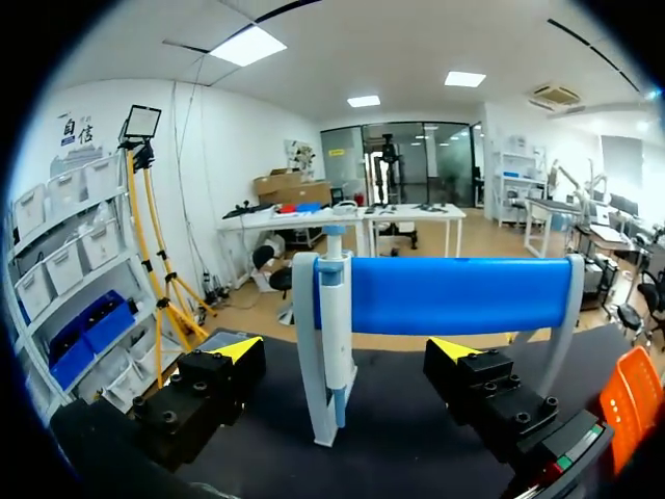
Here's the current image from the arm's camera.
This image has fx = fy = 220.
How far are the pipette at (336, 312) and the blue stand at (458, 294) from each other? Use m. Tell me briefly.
That's roughly 0.10 meters.
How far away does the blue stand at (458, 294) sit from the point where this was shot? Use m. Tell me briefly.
I'd estimate 0.17 meters.
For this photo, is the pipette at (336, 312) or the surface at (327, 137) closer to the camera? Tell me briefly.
The nearer one is the pipette at (336, 312).
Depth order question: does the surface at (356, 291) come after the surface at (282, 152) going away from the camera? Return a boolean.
False
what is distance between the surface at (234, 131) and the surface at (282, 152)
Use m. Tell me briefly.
roughly 1.29 meters
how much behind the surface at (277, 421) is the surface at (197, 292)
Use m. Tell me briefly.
The gap is 1.76 meters.
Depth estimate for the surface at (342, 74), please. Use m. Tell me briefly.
The camera is 2.44 meters from the surface at (342, 74).
